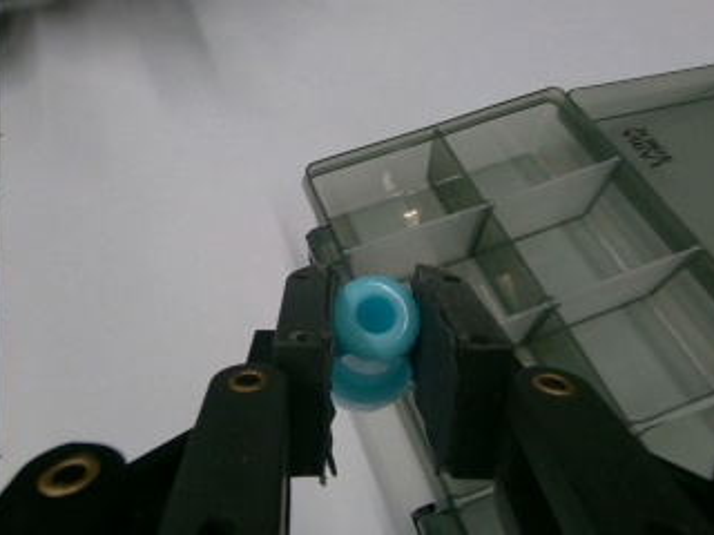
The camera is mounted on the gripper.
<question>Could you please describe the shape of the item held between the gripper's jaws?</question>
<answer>It has a rounded, ring-like end with a round hollow in the middle, and another rounded flange behind it.</answer>
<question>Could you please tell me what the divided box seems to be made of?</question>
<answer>Translucent, grey-tinted plastic</answer>
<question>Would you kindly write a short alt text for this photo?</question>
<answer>A black gripper holds a small light blue object beside a clear compartment box on a white surface.</answer>
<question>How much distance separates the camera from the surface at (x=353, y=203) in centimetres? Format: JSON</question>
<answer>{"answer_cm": 24.9}</answer>
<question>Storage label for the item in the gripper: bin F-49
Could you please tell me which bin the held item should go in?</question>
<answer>Bin F-49</answer>
